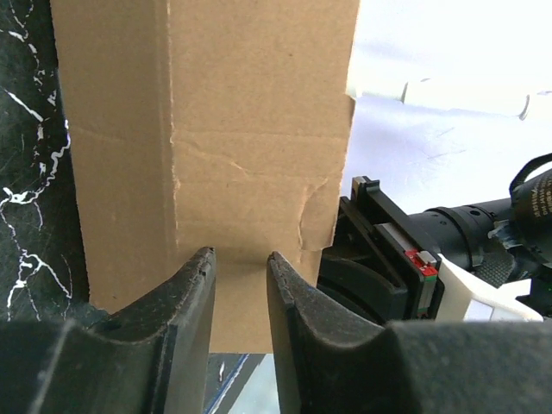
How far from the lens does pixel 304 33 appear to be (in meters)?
0.120

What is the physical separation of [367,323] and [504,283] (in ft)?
0.721

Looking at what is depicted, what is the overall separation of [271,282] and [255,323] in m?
0.048

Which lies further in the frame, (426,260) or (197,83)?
(426,260)

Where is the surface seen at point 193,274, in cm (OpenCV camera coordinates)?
(-2.4, 2.0, 10.8)

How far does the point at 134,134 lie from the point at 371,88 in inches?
19.46

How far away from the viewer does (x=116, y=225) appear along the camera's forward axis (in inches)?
6.29

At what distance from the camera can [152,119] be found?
0.431 feet

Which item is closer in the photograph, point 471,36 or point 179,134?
point 179,134

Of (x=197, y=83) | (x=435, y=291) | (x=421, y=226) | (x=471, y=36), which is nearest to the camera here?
(x=197, y=83)

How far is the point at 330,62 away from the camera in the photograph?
124mm

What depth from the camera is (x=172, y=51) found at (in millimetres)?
120

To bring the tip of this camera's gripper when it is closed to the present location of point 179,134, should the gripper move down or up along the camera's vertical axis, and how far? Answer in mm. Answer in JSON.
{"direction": "up", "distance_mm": 45}

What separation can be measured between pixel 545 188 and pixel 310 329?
198mm

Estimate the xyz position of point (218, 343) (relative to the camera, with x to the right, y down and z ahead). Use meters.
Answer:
(-0.026, 0.062, 0.167)

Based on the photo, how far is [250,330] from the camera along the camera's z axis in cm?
16.6

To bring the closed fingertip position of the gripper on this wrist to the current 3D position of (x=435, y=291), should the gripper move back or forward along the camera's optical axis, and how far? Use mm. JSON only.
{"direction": "forward", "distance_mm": 50}

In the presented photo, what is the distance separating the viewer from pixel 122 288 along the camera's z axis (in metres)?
0.175

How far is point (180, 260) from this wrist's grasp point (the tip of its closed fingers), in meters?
0.025

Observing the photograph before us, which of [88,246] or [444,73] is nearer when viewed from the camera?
[88,246]

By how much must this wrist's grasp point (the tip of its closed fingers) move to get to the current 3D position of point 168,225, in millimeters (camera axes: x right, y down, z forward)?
(-28, -12, -2)

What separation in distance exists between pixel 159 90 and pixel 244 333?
108mm

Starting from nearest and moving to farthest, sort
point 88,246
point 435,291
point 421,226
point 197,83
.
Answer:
point 197,83
point 88,246
point 435,291
point 421,226

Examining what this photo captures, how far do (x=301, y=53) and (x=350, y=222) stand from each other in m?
0.140

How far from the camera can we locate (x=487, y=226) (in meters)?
0.242

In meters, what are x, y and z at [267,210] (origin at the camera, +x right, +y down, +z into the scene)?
(-0.003, 0.002, 0.144)

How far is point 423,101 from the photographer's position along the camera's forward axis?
550mm
